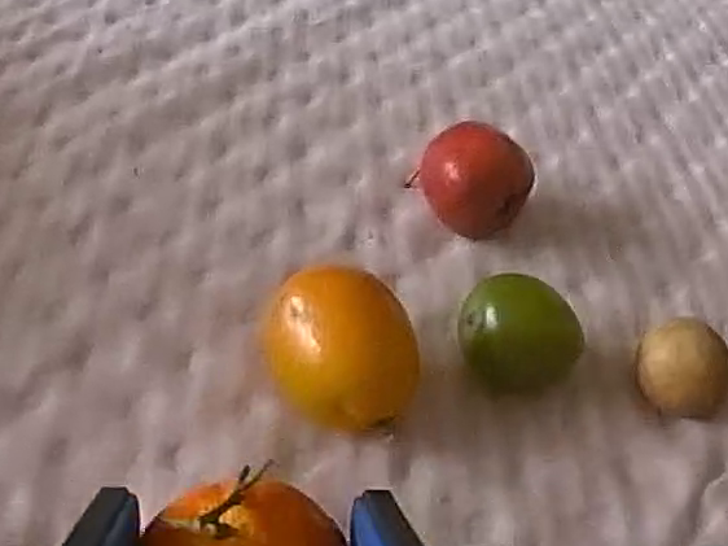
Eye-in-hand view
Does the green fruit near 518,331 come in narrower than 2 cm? nope
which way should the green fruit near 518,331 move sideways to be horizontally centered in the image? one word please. left
